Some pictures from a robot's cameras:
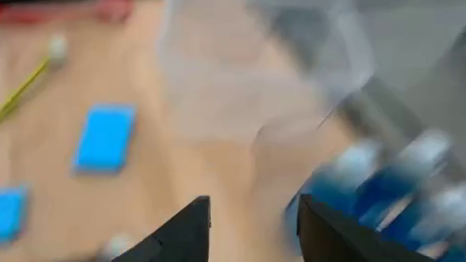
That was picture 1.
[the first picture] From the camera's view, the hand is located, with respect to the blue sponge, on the right.
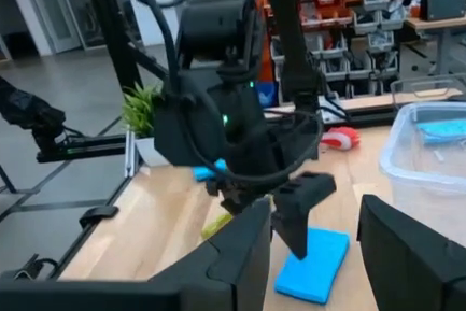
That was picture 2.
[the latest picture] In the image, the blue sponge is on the right.
